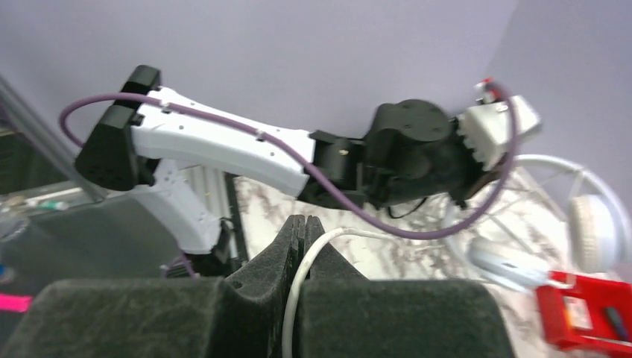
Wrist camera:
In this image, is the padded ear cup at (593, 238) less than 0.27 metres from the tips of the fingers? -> nope
